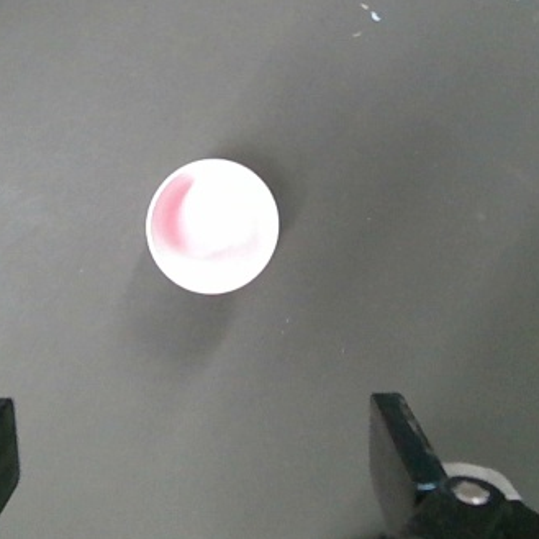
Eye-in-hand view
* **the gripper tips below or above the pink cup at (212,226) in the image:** Below.
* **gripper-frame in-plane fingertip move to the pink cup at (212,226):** Left 5 mm and up 25 mm.
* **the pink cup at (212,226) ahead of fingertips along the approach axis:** 239 mm.
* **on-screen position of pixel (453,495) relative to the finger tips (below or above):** Below.
